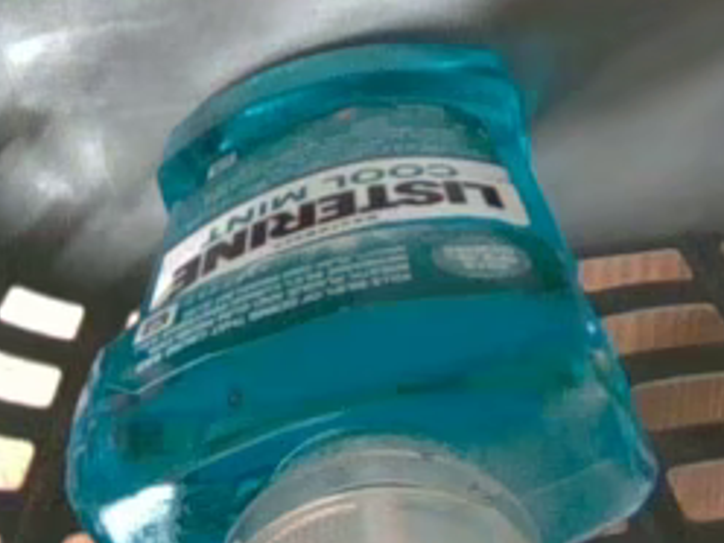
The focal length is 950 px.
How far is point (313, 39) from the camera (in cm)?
21.2
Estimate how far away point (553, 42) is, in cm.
21.6
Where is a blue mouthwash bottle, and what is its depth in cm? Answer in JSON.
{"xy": [360, 436], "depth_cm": 10.6}
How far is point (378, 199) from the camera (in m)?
0.139
